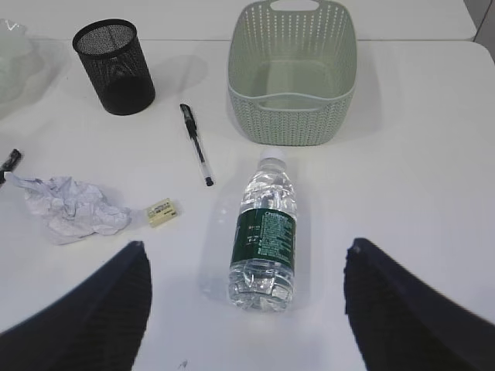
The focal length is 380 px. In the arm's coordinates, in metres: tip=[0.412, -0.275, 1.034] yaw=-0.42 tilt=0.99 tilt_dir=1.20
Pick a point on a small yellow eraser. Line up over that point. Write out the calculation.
Small yellow eraser: at (162, 212)
Where the gripper would land: (261, 355)
Offset right in the image ≈ -0.107 m
Offset up in the image ≈ 0.148 m
Image right, in the arm's axes = (cos(yaw), sin(yaw)) = (cos(-0.42), sin(-0.42)) = (0.913, -0.408)
Image up, in the arm's axes = (-sin(yaw), cos(yaw)) = (0.408, 0.913)
Move = offset right × image right + offset up × image up = -0.107 × (0.913, -0.408) + 0.148 × (0.408, 0.913) = (-0.037, 0.179) m
Target = tip + move = (0.412, -0.275) + (-0.037, 0.179) = (0.375, -0.096) m
Length of the move = √((-0.037)² + 0.179²) = 0.183 m
Lined up before the move (within 0.02 m)? 0.183 ≥ 0.02, so no
